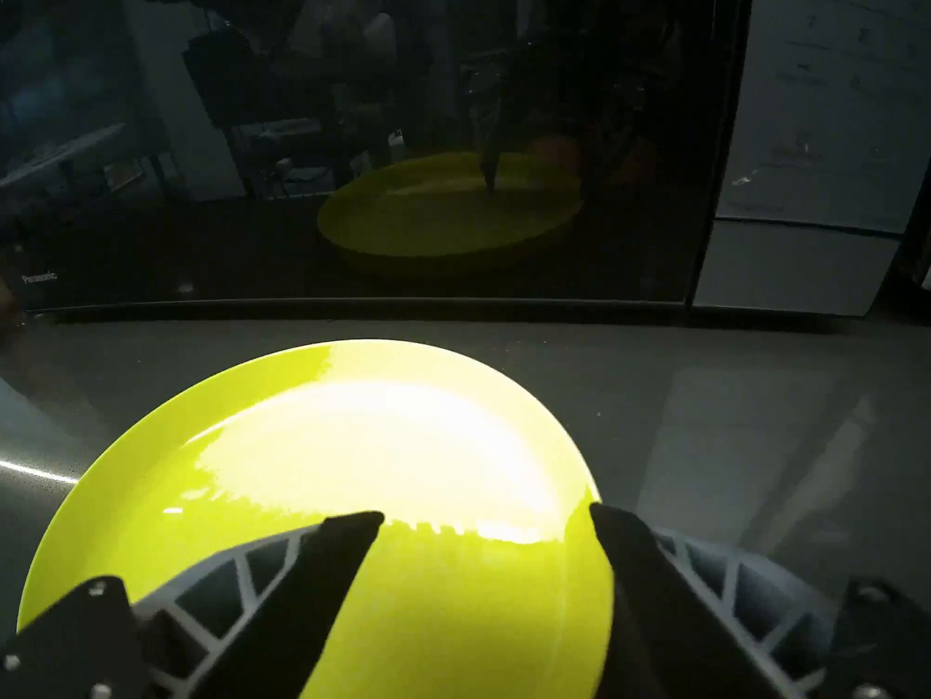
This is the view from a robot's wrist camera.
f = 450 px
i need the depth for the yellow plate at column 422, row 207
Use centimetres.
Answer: about 18.4 cm
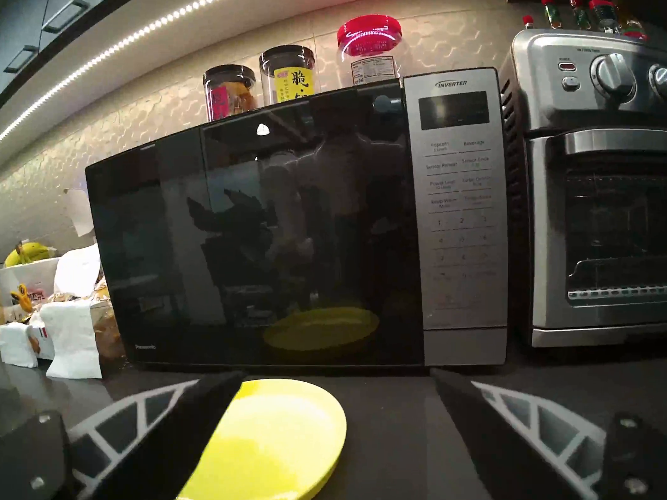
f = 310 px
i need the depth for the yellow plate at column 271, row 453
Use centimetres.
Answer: about 24.6 cm
